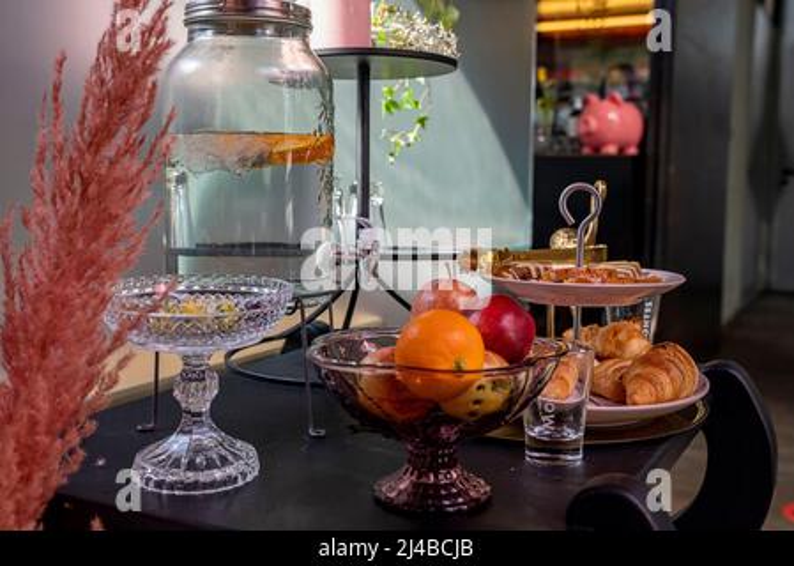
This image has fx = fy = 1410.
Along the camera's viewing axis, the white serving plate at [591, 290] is 1.37 m out.
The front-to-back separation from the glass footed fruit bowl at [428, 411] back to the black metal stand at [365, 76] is 0.68 m.
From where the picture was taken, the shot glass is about 1.26 m away.
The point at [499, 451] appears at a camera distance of 1.29 m.
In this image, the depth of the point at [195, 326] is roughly 1.22 m.
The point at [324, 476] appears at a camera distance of 1.21 m.
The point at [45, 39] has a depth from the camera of 1.55 m.
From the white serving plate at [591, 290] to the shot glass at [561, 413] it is 0.16 m.
